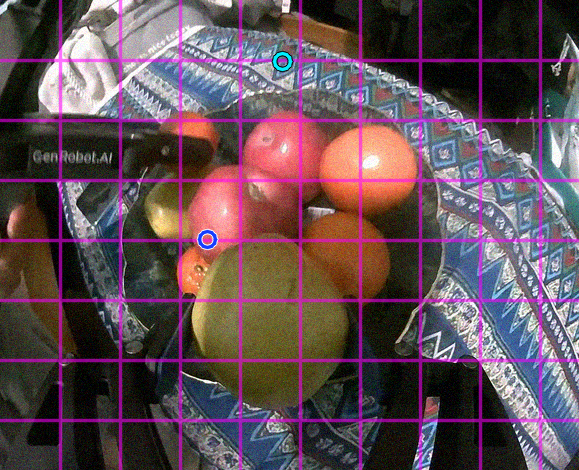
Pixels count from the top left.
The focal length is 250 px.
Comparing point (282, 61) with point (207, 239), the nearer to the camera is point (207, 239).
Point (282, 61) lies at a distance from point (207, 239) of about 26 centimetres.
